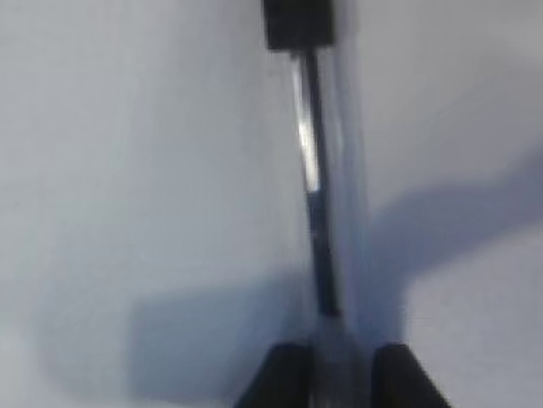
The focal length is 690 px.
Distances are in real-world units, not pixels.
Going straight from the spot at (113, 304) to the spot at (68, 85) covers 34 mm.
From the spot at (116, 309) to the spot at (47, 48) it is 41 mm.
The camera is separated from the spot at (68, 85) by 105 mm.
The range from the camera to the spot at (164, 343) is 115 mm.
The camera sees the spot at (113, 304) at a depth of 113 mm.
